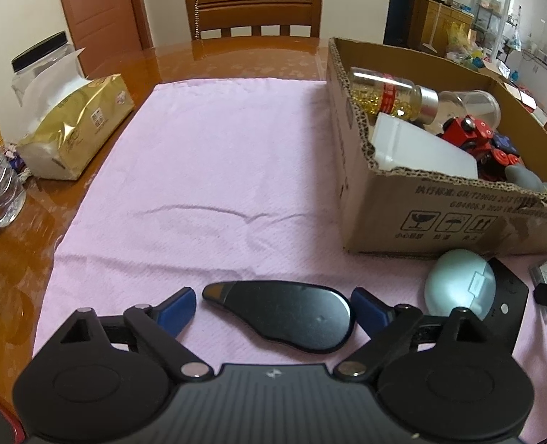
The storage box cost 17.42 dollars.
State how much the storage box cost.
The storage box cost 17.42 dollars.
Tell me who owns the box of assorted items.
Can't tell from the photo.
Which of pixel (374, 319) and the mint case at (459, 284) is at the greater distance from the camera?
mint case at (459, 284)
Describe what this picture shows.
A black gripper reaches toward a dark, rounded object on a pale pink cloth covering a wooden table, with a box of assorted items and a gold tissue pack nearby.
